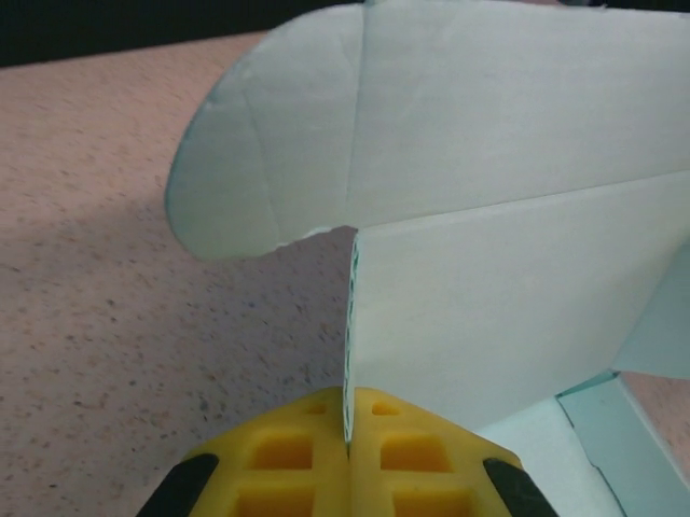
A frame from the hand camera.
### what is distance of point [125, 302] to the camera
Approximately 24.1 cm.

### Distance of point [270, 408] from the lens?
Somewhere near 21.6 cm.

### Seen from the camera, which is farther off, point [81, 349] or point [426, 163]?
Point [81, 349] is further away.

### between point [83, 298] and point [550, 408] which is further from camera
The more distant is point [83, 298].

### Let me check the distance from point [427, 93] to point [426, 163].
Estimated: 1.2 cm.

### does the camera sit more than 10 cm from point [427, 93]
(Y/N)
N

